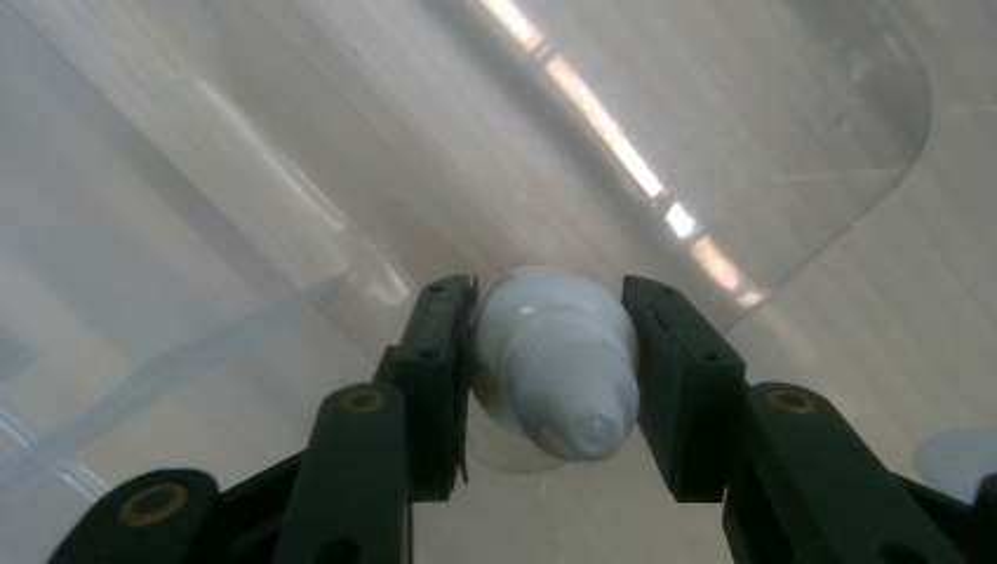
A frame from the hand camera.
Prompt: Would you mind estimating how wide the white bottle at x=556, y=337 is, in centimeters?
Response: I'd put it at 2.6 centimeters.

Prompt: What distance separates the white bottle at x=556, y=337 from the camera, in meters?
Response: About 0.078 meters.

